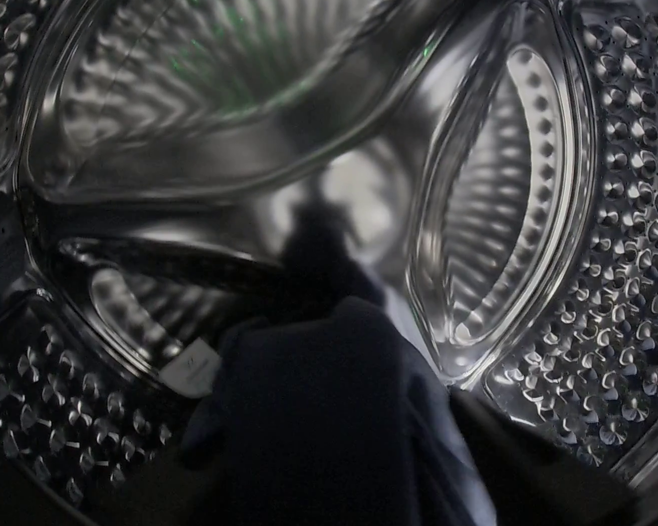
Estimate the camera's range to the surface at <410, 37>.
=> Approximately 11.5 cm
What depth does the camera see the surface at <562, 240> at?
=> Approximately 19.9 cm
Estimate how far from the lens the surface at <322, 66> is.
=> Approximately 12.0 cm
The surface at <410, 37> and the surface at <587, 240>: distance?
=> Approximately 24.2 cm
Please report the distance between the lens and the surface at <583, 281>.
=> Approximately 18.0 cm
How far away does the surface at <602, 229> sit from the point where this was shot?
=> Approximately 16.1 cm
